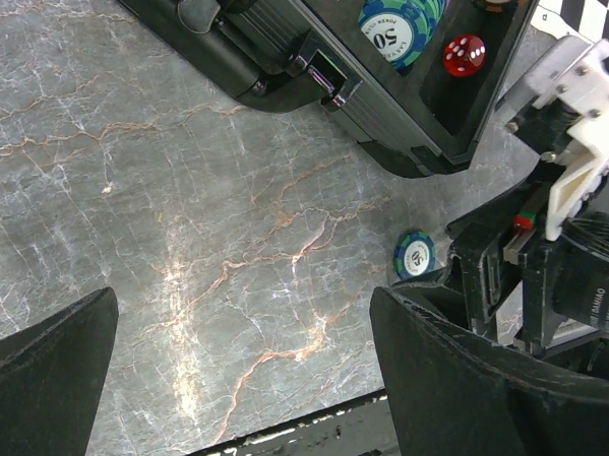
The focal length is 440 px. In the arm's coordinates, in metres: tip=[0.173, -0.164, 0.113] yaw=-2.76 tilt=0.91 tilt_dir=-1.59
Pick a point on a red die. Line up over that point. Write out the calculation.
Red die: pixel (465, 55)
Where the gripper would land: (159, 267)
Gap right in the image ≈ 0.171 m
Gap up in the image ≈ 0.122 m
Image right, in the arm's axes = (cos(yaw), sin(yaw)) = (cos(-2.76), sin(-2.76)) = (-0.928, -0.372)
Image up, in the arm's axes = (-sin(yaw), cos(yaw)) = (0.372, -0.928)
Move = gap right × image right + gap up × image up = 0.171 × (-0.928, -0.372) + 0.122 × (0.372, -0.928) = (-0.113, -0.177) m
Target = tip + move = (0.173, -0.164) + (-0.113, -0.177) = (0.060, -0.341) m
Length of the move = √((-0.113)² + (-0.177)²) = 0.210 m
Already lined up (within 0.02 m)? 0.210 ≥ 0.02, so no
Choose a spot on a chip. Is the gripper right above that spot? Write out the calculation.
Chip: pixel (414, 253)
Where the gripper would land: (159, 267)
Gap right in the image ≈ 0.192 m
Gap up in the image ≈ 0.000 m
Image right, in the arm's axes = (cos(yaw), sin(yaw)) = (cos(-2.76), sin(-2.76)) = (-0.928, -0.372)
Image up, in the arm's axes = (-sin(yaw), cos(yaw)) = (0.372, -0.928)
Move = gap right × image right + gap up × image up = 0.192 × (-0.928, -0.372) + 0.000 × (0.372, -0.928) = (-0.178, -0.071) m
Target = tip + move = (0.173, -0.164) + (-0.178, -0.071) = (-0.005, -0.235) m
Length of the move = √((-0.178)² + (-0.071)²) = 0.192 m
Lined up (within 0.02 m)? 0.192 ≥ 0.02, so no
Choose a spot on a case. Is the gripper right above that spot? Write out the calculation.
Case: pixel (285, 51)
Where the gripper would land: (159, 267)
Gap right in the image ≈ 0.050 m
Gap up in the image ≈ 0.108 m
Image right, in the arm's axes = (cos(yaw), sin(yaw)) = (cos(-2.76), sin(-2.76)) = (-0.928, -0.372)
Image up, in the arm's axes = (-sin(yaw), cos(yaw)) = (0.372, -0.928)
Move = gap right × image right + gap up × image up = 0.050 × (-0.928, -0.372) + 0.108 × (0.372, -0.928) = (-0.006, -0.119) m
Target = tip + move = (0.173, -0.164) + (-0.006, -0.119) = (0.167, -0.283) m
Length of the move = √((-0.006)² + (-0.119)²) = 0.119 m
Lined up (within 0.02 m)? 0.119 ≥ 0.02, so no
